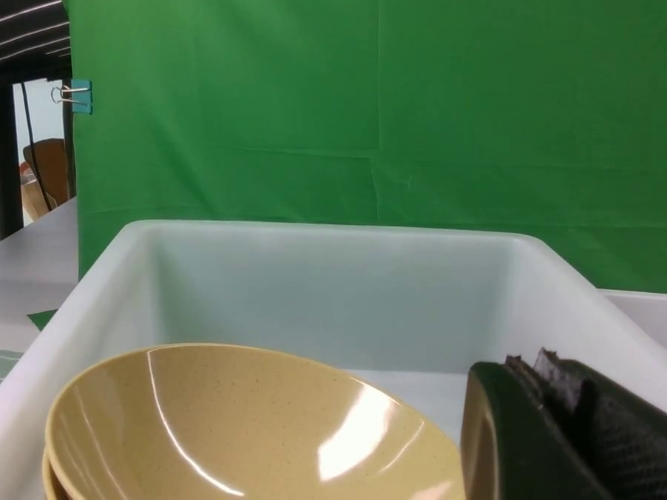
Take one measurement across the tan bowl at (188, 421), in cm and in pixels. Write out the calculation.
Physical size ≈ 21.4 cm
Opposite edges: (47, 421), (430, 421)
Apparent size = 430 - 47 = 383 px
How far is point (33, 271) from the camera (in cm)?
97.6
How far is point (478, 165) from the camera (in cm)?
66.2
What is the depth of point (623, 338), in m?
0.441
